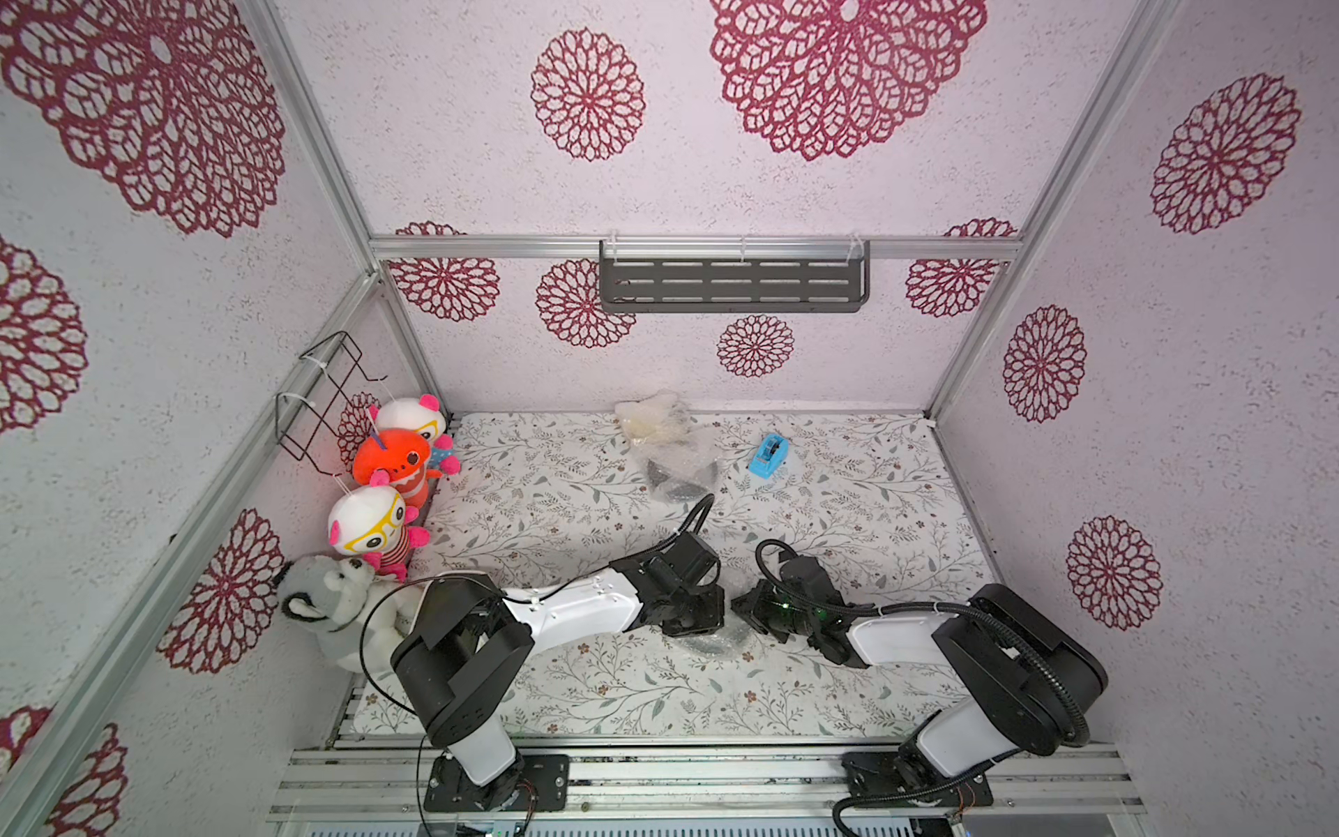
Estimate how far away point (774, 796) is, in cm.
75.1
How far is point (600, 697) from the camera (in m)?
0.84
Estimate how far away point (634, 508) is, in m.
1.07
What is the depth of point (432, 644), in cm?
47.2
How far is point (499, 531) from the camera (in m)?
1.04
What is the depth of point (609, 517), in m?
1.06
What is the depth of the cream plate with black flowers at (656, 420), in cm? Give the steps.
Opposite edges: (623, 428), (688, 413)
True size ≈ 15.5 cm
Apparent size = √((688 - 623)² + (428 - 413)²) = 67 px
Focal length ≈ 520 px
Depth = focal length × true size / apparent size = 520 × 15.5 / 67 = 120.3 cm
